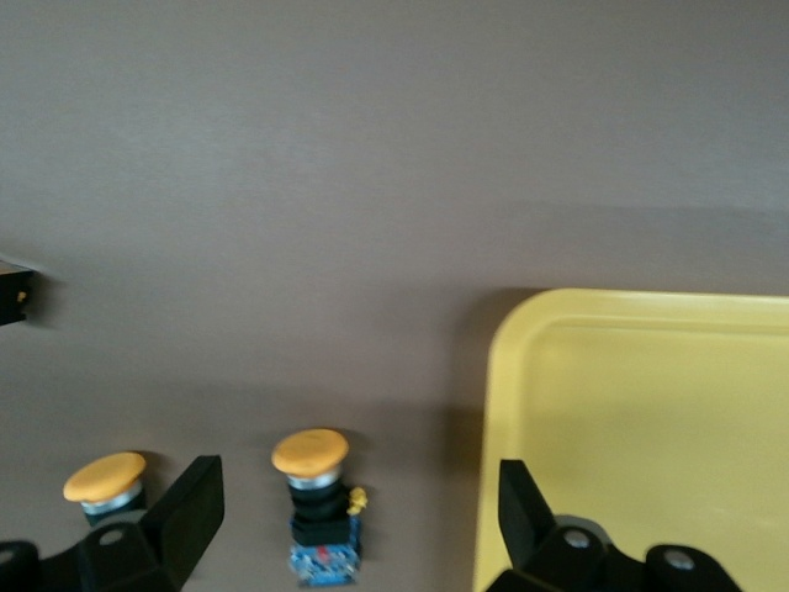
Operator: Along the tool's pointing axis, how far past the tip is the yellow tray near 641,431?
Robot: 94 mm
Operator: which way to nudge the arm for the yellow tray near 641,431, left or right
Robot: right
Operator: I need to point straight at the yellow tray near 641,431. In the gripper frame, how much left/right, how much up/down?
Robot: right: 146 mm and down: 25 mm
